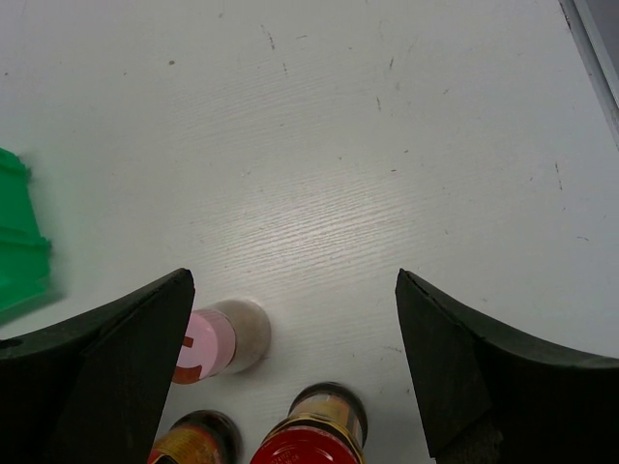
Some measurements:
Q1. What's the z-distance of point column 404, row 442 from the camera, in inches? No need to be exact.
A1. 12 in

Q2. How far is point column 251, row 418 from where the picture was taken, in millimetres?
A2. 337 mm

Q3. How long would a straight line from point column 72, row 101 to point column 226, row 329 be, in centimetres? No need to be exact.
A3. 34 cm

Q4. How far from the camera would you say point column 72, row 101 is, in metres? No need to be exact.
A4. 0.42 m

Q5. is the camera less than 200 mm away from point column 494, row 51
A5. no

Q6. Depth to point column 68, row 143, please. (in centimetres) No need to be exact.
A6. 41 cm

